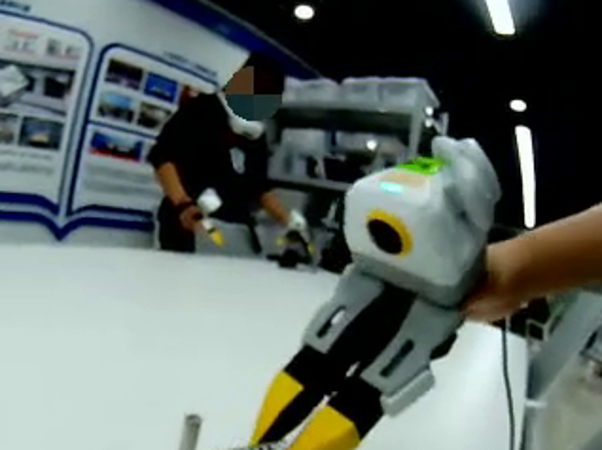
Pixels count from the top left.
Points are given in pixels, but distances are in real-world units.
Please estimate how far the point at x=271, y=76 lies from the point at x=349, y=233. The distance separating the point at x=271, y=76 and the point at x=349, y=233 is roughly 152.1 centimeters.
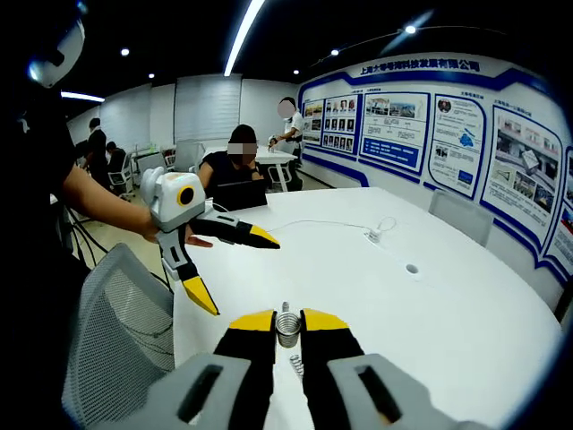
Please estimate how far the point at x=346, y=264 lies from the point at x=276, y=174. The distance separating the point at x=346, y=264 and the point at x=276, y=174 is roughly 219.3 centimeters.
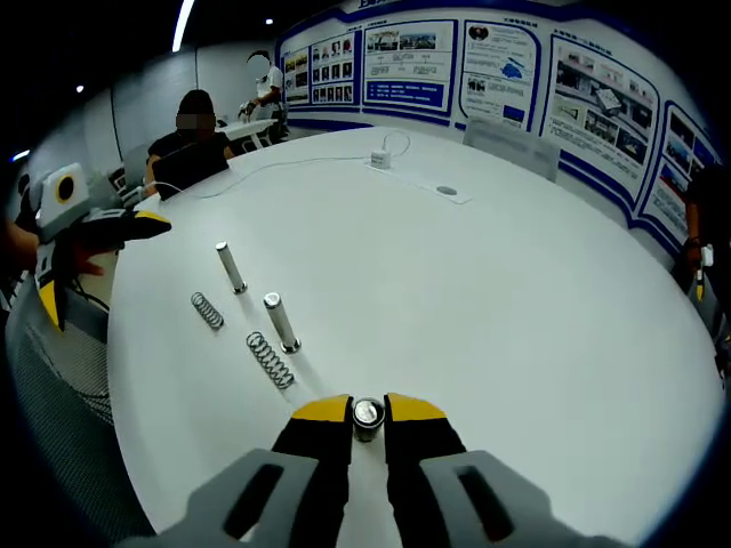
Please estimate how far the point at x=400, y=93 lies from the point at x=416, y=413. The distance separating the point at x=400, y=93 and the point at x=416, y=413 is roughly 274.8 centimeters.
